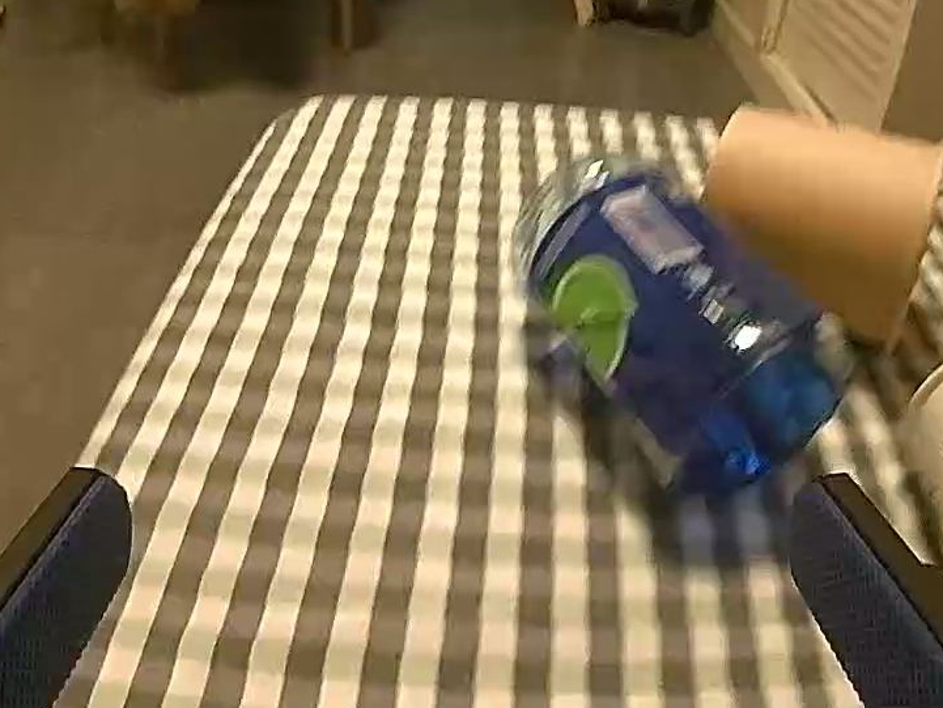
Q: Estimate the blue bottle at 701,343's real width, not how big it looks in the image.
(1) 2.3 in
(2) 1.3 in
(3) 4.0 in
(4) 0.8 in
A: 1
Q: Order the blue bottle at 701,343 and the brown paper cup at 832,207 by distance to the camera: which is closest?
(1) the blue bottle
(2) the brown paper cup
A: 1
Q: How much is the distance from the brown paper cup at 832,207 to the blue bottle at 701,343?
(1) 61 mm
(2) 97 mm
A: 2
